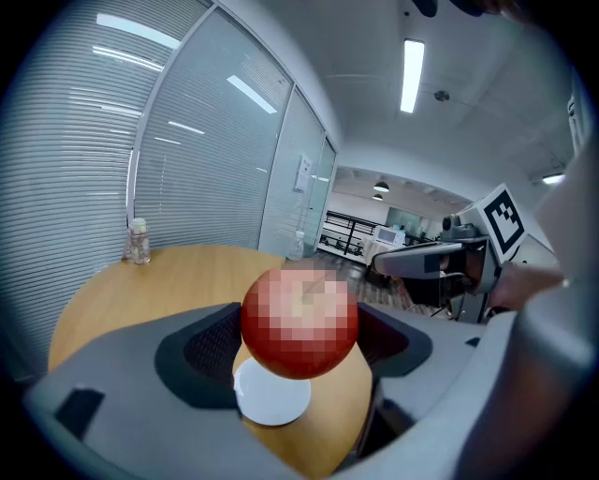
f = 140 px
Input: The spot at pixel <339, 250> and the red apple at <300, 321>: which one is nearer to the camera?
Output: the red apple at <300, 321>
Input: Depth estimate for the spot at pixel <339, 131>, please. Report lengths in metres.
Output: 2.5 m
Input: How far does the spot at pixel <332, 167> lie from the point of view of this shot, in metres?
Output: 2.9 m
Input: How far from the camera would you say the spot at pixel <409, 129> is, in metres?
Output: 2.2 m
Input: Is the spot at pixel <357, 118> or the spot at pixel <248, 242> the nearer one?
Output: the spot at pixel <248, 242>
Input: What's the camera's distance to the spot at pixel <422, 234>, in metres?
Output: 4.0 m
